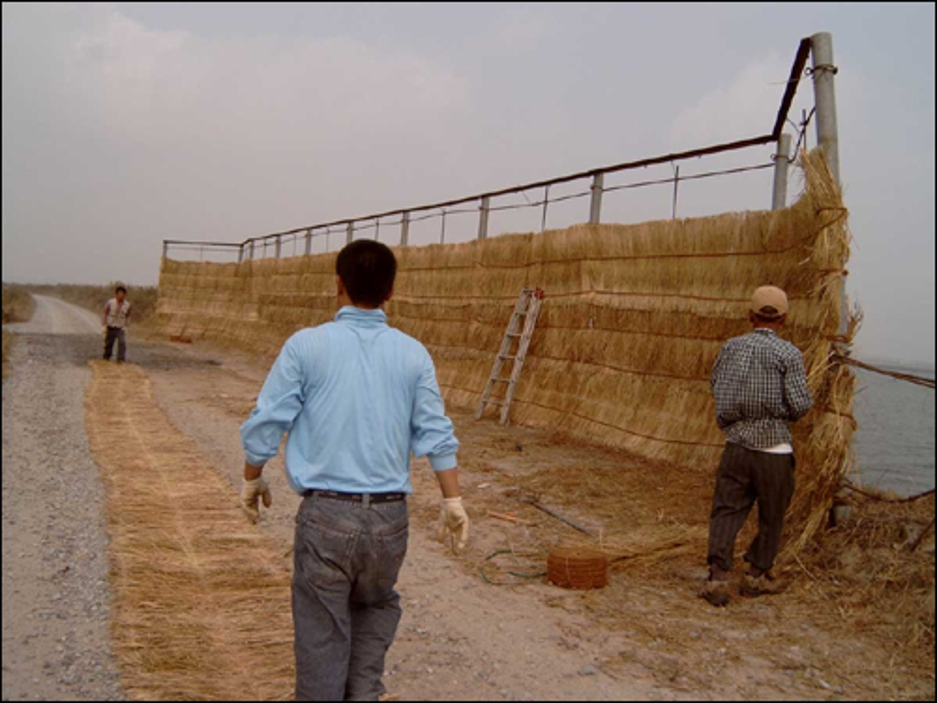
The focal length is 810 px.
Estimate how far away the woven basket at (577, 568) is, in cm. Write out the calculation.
Opposite edges: (546, 568), (609, 568)
True span ~ 35.3 cm
Apparent span = 609 - 546 = 63 px
Distance = focal length * true span / apparent span = 810 * 35.3 / 63 = 453.9 cm
